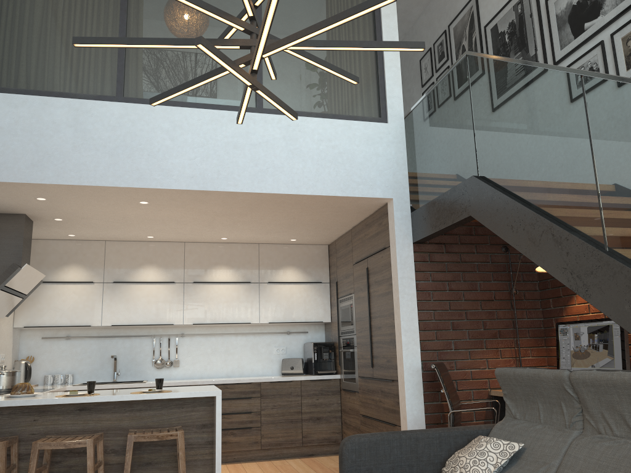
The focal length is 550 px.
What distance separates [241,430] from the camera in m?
5.78

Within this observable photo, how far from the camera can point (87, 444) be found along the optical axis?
139 inches

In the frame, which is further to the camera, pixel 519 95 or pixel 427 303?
pixel 427 303

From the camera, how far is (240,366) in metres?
6.48

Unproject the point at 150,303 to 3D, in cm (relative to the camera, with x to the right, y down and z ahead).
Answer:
(-183, 74, 608)

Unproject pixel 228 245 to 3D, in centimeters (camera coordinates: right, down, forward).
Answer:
(-102, 11, 643)

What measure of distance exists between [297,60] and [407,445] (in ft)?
11.1

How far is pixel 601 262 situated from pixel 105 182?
3410mm

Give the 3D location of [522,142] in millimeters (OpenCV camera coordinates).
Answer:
(1260, -571, 3321)

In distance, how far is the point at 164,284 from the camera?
20.2 feet

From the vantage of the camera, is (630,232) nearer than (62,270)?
Yes

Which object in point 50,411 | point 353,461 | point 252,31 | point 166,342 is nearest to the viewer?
point 252,31

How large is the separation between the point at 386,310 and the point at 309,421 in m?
1.90

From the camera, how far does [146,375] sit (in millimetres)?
6203

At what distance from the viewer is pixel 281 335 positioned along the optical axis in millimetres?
6680

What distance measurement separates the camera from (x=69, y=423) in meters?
3.98

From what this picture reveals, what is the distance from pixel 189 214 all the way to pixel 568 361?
347 cm

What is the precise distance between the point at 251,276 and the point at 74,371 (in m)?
2.20

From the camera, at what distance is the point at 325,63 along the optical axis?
2120mm

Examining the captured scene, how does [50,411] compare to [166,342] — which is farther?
[166,342]

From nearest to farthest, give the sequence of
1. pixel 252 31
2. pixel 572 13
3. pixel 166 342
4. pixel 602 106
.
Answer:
1. pixel 252 31
2. pixel 602 106
3. pixel 572 13
4. pixel 166 342

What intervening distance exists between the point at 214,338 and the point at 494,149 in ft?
13.5

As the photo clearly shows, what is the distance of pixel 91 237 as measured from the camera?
592cm
